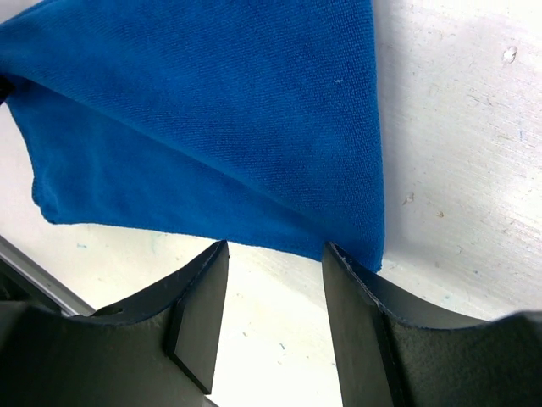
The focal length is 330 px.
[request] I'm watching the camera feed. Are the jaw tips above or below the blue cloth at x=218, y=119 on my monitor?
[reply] below
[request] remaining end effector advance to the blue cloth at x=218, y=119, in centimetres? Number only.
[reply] 5.5
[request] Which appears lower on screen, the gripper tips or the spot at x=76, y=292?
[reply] the spot at x=76, y=292
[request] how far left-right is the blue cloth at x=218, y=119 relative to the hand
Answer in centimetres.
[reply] left: 2.7
